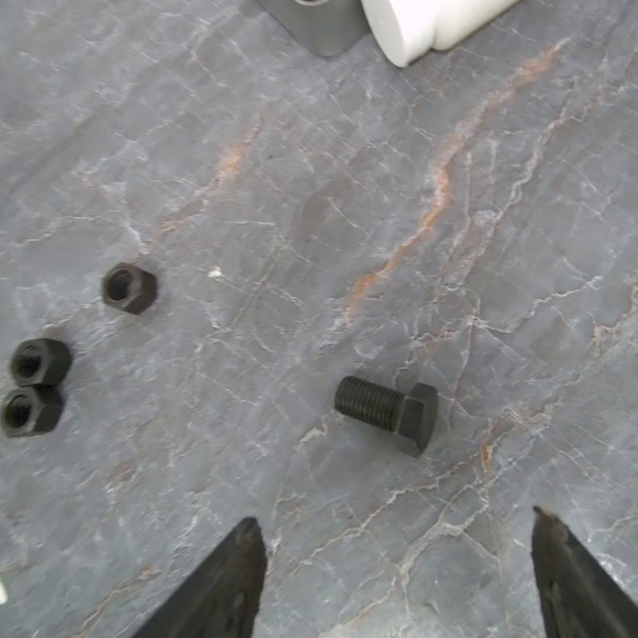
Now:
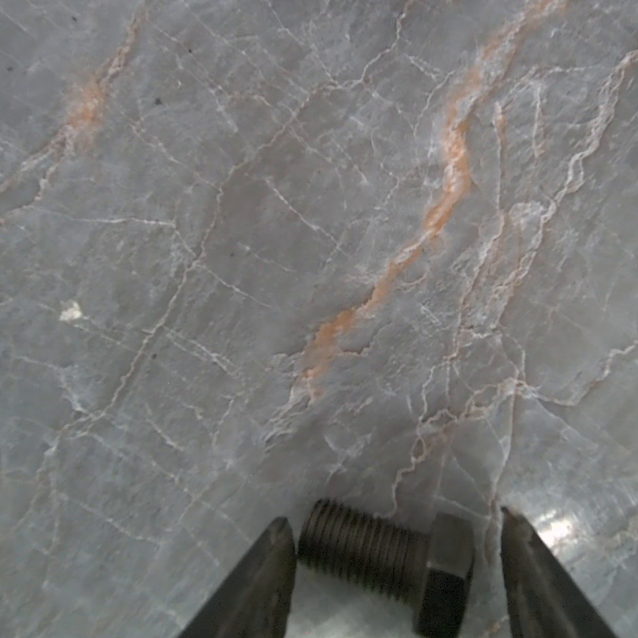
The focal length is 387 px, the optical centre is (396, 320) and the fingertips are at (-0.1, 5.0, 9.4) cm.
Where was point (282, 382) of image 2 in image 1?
[330, 314]
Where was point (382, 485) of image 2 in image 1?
[387, 377]
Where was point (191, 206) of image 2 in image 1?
[285, 214]
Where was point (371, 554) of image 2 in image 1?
[374, 400]
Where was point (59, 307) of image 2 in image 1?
[209, 269]
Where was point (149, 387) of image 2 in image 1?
[255, 315]
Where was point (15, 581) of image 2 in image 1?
[173, 422]
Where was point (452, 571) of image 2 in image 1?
[419, 400]
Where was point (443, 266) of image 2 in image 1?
[431, 248]
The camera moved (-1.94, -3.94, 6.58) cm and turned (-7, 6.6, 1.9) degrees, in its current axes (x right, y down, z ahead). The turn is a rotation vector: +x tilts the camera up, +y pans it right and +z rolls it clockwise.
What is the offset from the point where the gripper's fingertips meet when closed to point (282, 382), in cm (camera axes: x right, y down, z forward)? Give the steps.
In image 1: (330, 314)
Lens distortion: small
Without the rotation = (330, 314) rotated by (7, -6.6, -1.9) degrees = (281, 269)
Parallax in y = 269 − 382 = -113 px
Pixels from centre = 269 − 320 = -51 px
Depth = (focal length × move down − pixels from centre × move ahead) ÷ parallax = (387 × (-3.94) − (-51) × 6.58) ÷ (-113) = (-1524.78 − (-335.58)) ÷ (-113) = -1189.2 ÷ (-113) = 10.5 cm
Right of the camera = (x − centre x) × depth ÷ focal length = (282 − 396) × 10.5 ÷ 387 = -3.1 cm
Down from the camera = (y − centre y) × depth ÷ focal length = (382 − 320) × 10.5 ÷ 387 = 1.7 cm
From the fingertips = (right, down, depth) − fingertips = (-3.1, 1.7, 10.5) − (-0.1, 5.0, 9.4) = (-3.0, -3.3, 1.1) cm
Between the fingers? no
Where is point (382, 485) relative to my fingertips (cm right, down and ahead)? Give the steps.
In image 1: (387, 377)
Lens distortion: small
Without the rotation = (387, 377) rotated by (7, -6.6, -1.9) degrees = (343, 331)
Parallax in y = 331 − 485 = -154 px
Pixels from centre = 331 − 320 = 11 px
Depth = (focal length × move down − pixels from centre × move ahead) ÷ parallax = (387 × (-3.94) − 11 × 6.58) ÷ (-154) = (-1524.78 − 72.38) ÷ (-154) = -1597.16 ÷ (-154) = 10.4 cm
Right of the camera ≈ -0.4 cm
Down from the camera ≈ 4.1 cm
From the fingertips = (right, down, depth) − fingertips = (-0.4, 4.1, 10.4) − (-0.1, 5.0, 9.4) = (-0.3, -0.9, 1.0) cm
Between the fingers? maybe
